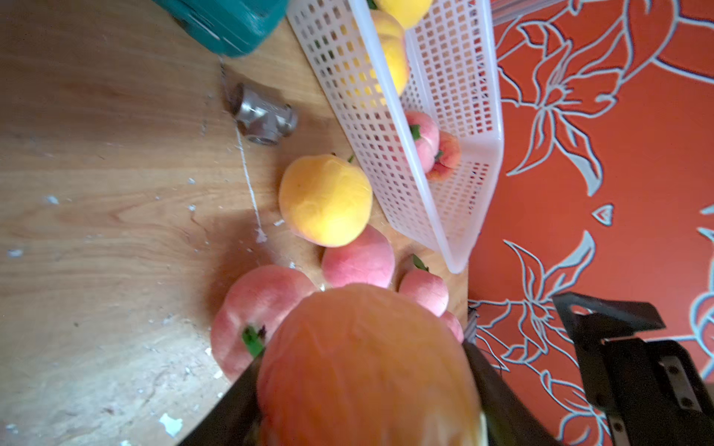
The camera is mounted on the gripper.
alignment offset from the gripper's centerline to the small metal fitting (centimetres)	8 to the left, 6 up
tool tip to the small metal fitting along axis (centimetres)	18
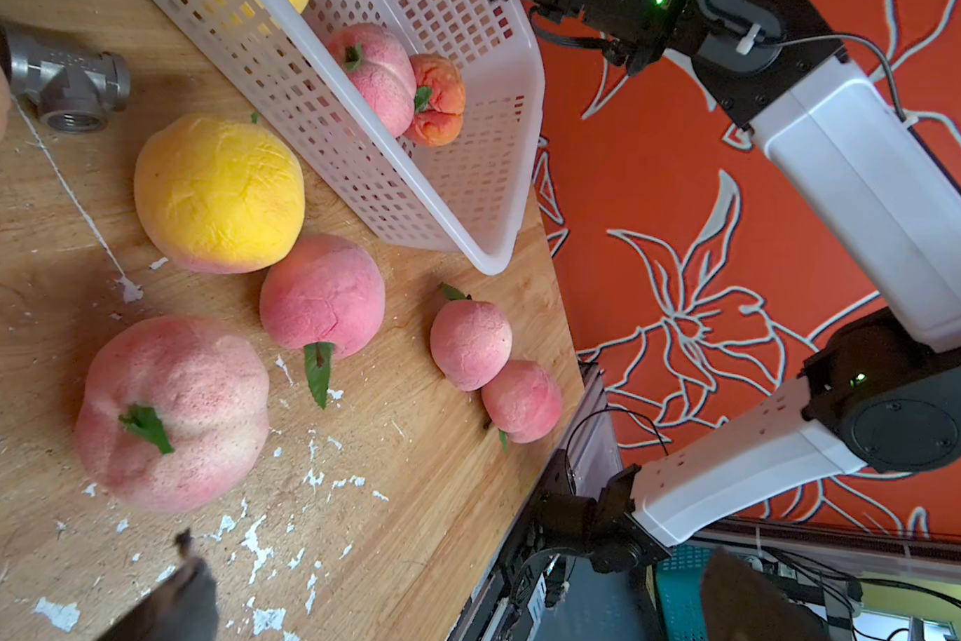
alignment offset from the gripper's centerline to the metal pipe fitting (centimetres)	16 to the left, 8 up
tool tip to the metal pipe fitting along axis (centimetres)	16
